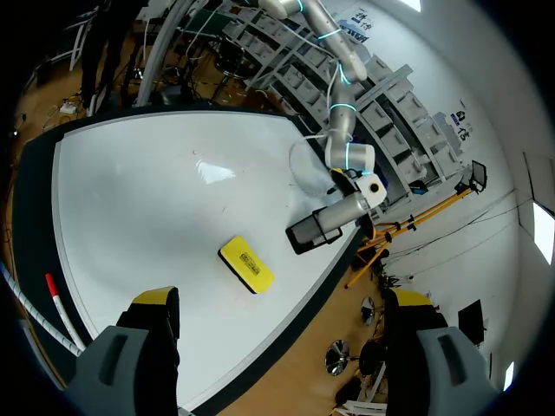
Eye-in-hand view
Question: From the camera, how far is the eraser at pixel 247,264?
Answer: Approx. 31.4 cm

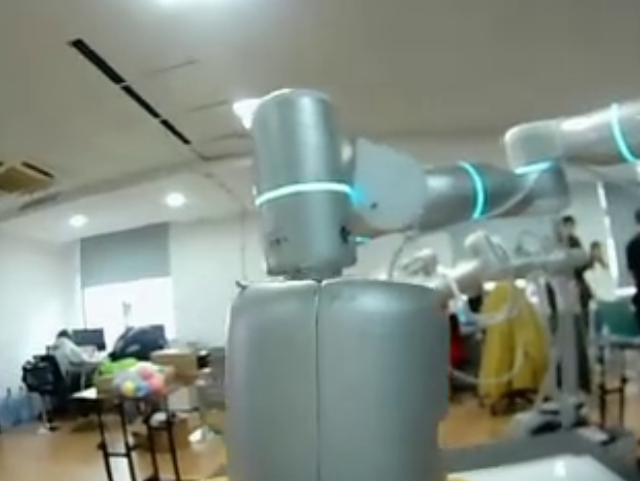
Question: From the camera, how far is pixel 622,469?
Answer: Approx. 44.0 cm

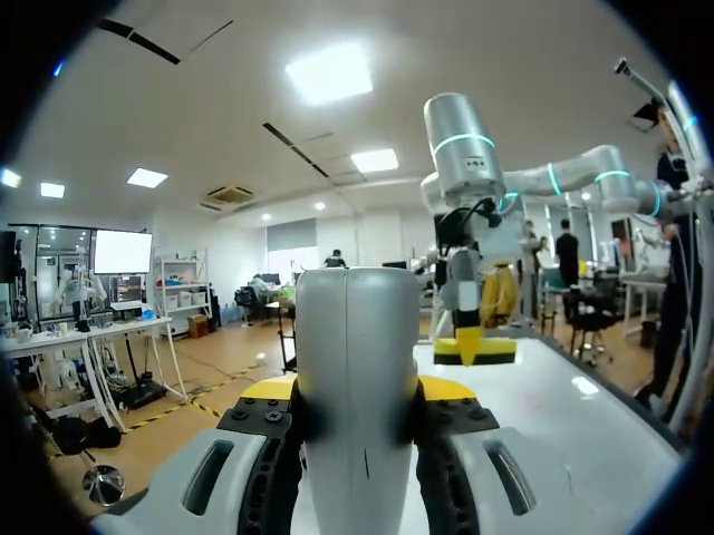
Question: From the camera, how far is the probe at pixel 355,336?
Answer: Approx. 7.4 cm

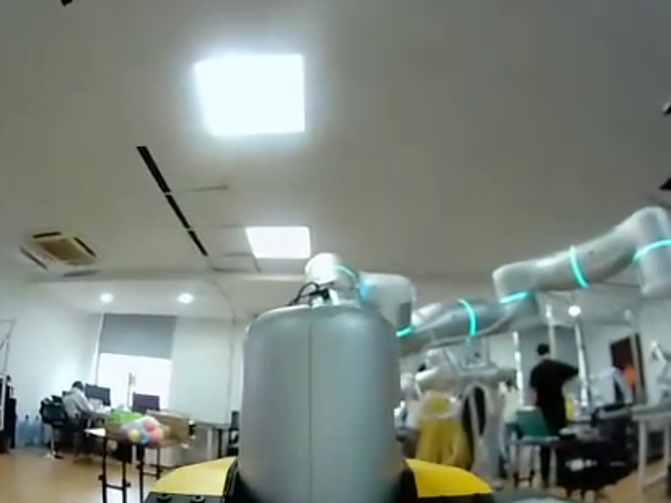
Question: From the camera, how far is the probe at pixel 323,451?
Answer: Approx. 7.2 cm

